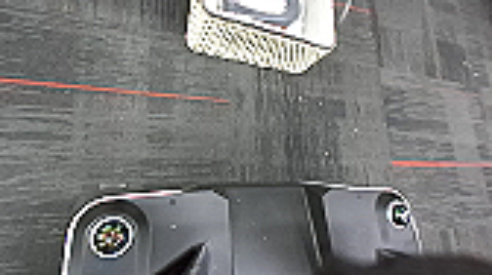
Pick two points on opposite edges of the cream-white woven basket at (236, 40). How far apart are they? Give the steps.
Physical span: about 37.0 cm
Endpoints: (189, 23), (305, 66)
Span in pixels = sqrt((305 - 189)^2 + (66 - 23)^2) = 124 px
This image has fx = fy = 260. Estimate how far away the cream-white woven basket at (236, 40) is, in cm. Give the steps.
Distance from the camera = focal length * physical span / span in pixels = 260 * 37.0 / 124 = 77.6 cm
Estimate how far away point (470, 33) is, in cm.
135.5
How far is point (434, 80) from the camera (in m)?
1.167
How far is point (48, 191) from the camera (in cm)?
57.6
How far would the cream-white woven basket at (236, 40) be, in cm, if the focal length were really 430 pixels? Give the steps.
Distance from the camera = focal length * physical span / span in pixels = 430 * 37.0 / 124 = 128.3 cm
